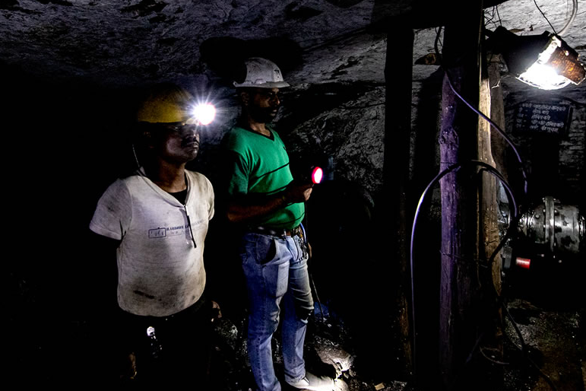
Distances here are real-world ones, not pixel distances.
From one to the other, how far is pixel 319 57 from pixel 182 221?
8.10 feet

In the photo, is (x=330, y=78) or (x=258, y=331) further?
(x=330, y=78)

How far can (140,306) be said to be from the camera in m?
2.56

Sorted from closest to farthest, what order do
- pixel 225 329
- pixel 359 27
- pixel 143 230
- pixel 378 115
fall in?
pixel 143 230
pixel 359 27
pixel 225 329
pixel 378 115

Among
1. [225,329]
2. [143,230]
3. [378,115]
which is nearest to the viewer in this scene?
[143,230]

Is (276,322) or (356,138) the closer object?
(276,322)

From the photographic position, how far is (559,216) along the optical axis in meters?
4.44

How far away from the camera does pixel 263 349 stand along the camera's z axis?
121 inches

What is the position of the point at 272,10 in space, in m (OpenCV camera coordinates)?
(-0.16, -1.51, 2.47)

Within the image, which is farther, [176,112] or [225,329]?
[225,329]

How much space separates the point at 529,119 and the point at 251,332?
616 cm

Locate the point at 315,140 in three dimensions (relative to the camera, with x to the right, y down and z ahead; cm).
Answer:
(48, -112, 622)

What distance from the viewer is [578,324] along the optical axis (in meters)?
4.57

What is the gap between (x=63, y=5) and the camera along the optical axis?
7.14 feet

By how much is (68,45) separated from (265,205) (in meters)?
2.20

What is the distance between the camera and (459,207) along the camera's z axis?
7.89 ft

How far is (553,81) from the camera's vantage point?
243cm

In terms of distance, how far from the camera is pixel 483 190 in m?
2.58

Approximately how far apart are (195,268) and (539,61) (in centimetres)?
323

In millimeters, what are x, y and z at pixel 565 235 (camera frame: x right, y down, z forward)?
(3984, 578, 4359)

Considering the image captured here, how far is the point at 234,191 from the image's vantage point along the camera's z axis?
2.71 m

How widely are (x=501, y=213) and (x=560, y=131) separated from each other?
264 cm

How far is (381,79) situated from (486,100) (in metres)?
2.52
